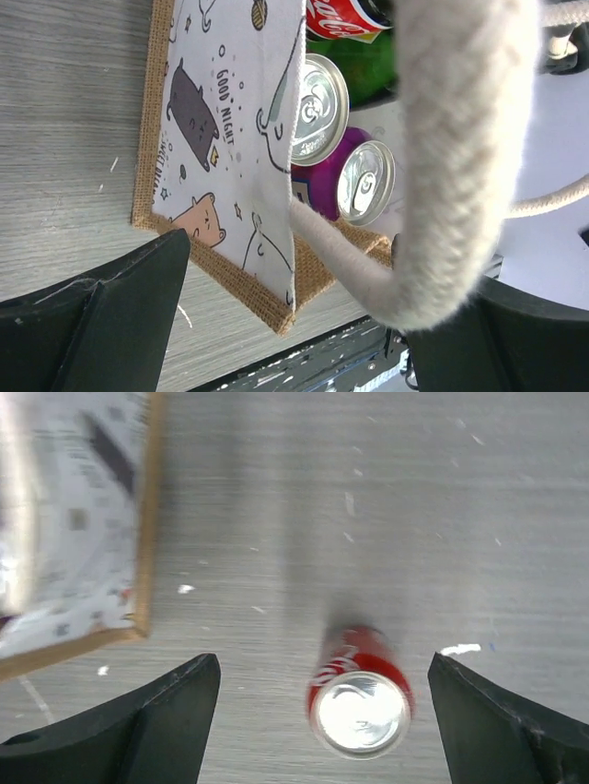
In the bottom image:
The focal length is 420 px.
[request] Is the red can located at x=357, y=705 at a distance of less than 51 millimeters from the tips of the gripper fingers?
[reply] no
